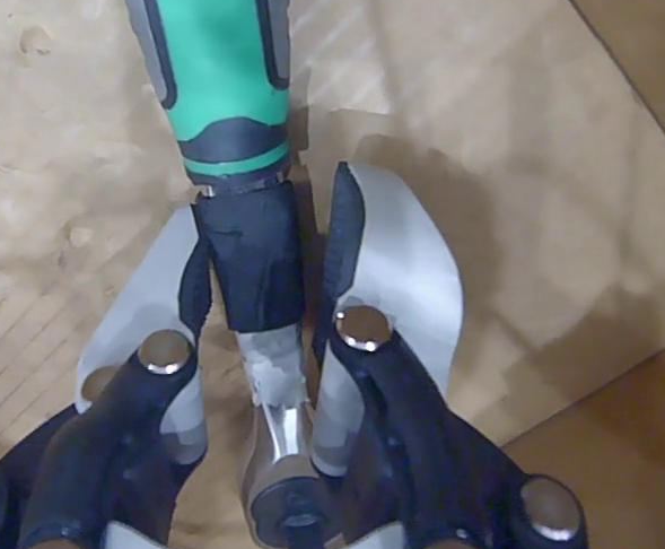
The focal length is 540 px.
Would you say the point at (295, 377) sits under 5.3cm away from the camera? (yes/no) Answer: no
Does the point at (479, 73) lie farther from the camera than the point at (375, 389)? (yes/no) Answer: yes
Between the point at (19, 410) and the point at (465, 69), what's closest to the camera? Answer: Of the point at (465, 69) and the point at (19, 410), the one nearer the lens is the point at (465, 69).
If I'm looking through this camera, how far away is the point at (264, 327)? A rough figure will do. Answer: The point at (264, 327) appears at a camera distance of 12cm.
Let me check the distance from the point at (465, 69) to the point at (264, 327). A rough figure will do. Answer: The actual distance between the point at (465, 69) and the point at (264, 327) is close to 7cm.
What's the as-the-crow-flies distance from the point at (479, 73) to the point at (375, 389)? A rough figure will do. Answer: distance from the point at (479, 73) to the point at (375, 389) is roughly 7cm
